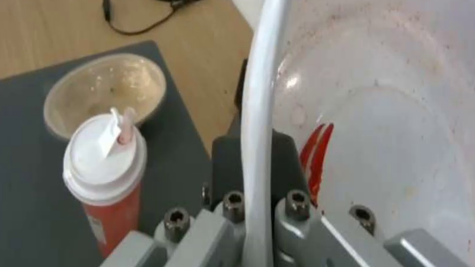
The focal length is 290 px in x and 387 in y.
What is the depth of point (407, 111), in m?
0.18
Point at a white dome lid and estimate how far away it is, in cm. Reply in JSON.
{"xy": [105, 178], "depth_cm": 31.0}
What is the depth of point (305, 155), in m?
0.18
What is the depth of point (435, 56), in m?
0.18
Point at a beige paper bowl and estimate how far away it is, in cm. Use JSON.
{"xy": [105, 88], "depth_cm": 57.5}
